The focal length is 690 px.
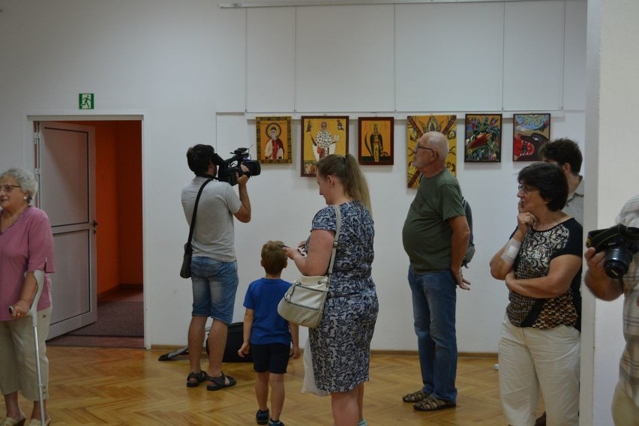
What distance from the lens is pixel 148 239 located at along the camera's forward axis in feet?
19.6

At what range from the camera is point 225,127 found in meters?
5.87

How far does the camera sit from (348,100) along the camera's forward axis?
5777 millimetres

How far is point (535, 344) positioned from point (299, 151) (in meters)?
3.30

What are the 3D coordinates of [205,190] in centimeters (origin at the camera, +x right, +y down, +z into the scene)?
(-80, -16, 482)

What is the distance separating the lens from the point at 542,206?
9.63 feet

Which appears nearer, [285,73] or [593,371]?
[593,371]

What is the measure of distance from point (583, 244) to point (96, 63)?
458 centimetres

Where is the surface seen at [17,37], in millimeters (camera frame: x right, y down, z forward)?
(-2648, -1542, 6023)

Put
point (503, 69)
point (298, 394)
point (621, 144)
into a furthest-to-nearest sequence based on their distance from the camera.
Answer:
1. point (503, 69)
2. point (298, 394)
3. point (621, 144)

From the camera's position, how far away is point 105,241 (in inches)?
354

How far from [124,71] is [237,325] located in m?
2.40

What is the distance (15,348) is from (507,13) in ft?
14.5

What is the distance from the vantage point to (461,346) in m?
5.75

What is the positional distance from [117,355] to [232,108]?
2.30m

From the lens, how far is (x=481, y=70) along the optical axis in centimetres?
568

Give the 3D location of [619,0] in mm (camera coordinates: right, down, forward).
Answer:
(1182, -839, 2709)

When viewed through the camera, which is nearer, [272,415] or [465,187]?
[272,415]

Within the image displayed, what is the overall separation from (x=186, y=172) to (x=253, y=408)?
7.62 ft

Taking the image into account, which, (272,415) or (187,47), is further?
(187,47)

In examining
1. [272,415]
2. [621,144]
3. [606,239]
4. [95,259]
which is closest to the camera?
[606,239]

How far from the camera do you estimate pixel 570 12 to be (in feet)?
18.4

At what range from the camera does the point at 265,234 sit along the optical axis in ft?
19.3
